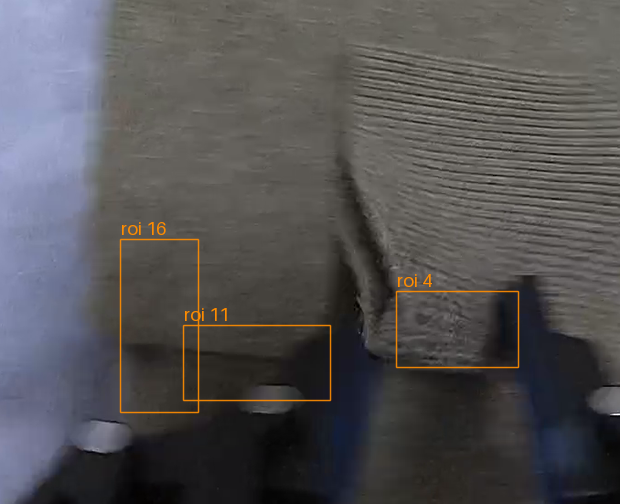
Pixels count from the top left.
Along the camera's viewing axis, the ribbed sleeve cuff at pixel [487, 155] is 0.132 m out.
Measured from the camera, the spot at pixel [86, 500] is 0.070 m away.
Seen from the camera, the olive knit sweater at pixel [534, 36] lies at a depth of 0.137 m.
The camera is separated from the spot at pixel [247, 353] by 0.127 m.
